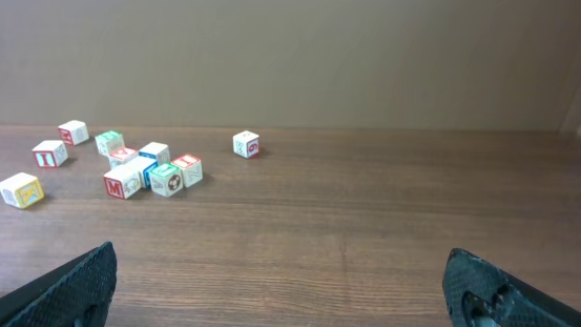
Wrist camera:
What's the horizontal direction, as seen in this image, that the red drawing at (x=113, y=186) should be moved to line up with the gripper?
right
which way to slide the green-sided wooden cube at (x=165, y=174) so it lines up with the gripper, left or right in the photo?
right
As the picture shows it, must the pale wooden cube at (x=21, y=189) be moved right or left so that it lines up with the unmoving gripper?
right
